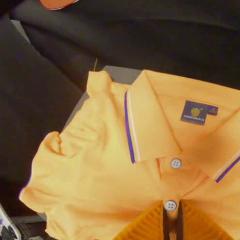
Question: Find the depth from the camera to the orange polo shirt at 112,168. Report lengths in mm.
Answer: 160

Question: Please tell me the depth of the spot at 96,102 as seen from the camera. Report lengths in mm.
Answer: 207

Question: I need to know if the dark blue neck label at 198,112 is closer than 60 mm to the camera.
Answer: Nope

